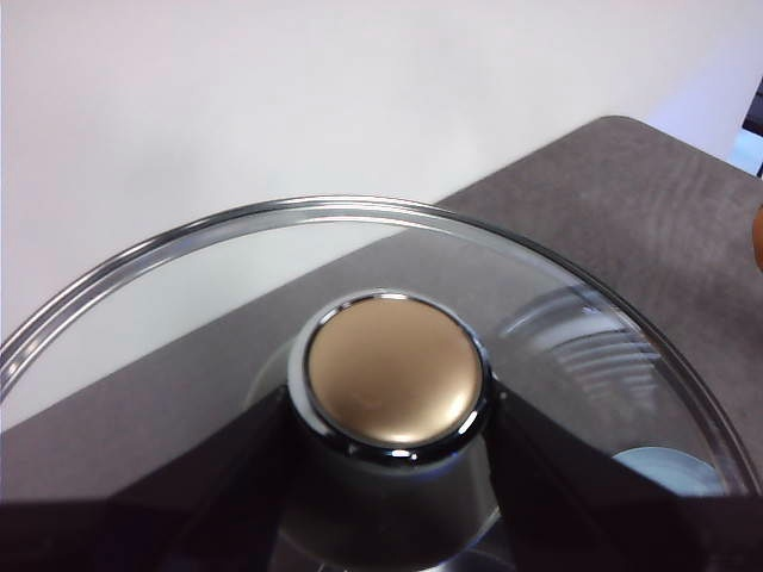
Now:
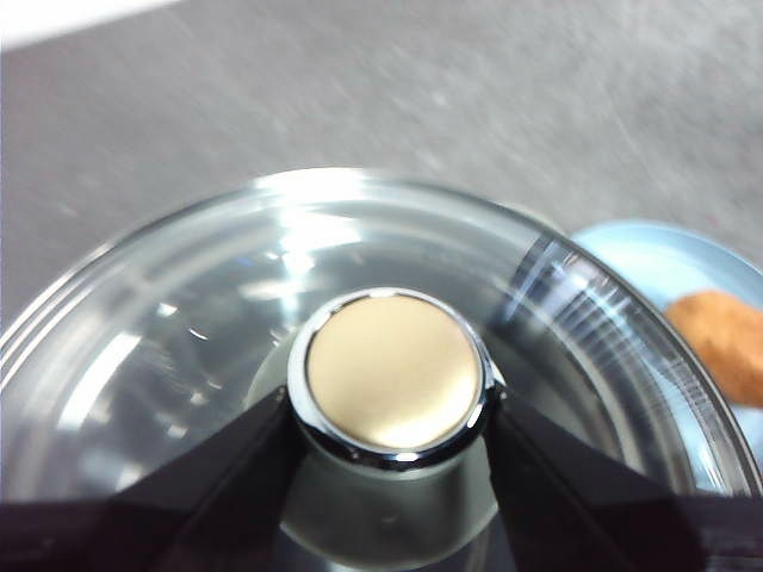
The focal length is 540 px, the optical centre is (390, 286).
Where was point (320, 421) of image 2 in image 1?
moved
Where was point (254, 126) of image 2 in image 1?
hidden
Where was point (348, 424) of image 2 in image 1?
moved
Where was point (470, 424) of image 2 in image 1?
moved
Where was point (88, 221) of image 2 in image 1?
hidden
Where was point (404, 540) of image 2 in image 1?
moved
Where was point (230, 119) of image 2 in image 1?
hidden
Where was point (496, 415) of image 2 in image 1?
on the gripper
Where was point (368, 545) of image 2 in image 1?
moved
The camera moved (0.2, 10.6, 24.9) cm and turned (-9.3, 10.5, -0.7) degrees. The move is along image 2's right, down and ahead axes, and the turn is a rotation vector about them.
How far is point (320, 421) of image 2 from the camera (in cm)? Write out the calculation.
Match in image 1: it moved, so can't triangulate
Depth by eye ~ 9.7 cm
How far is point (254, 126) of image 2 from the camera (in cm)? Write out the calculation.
Match in image 1: hidden, so can't triangulate
Depth by eye ~ 46.2 cm
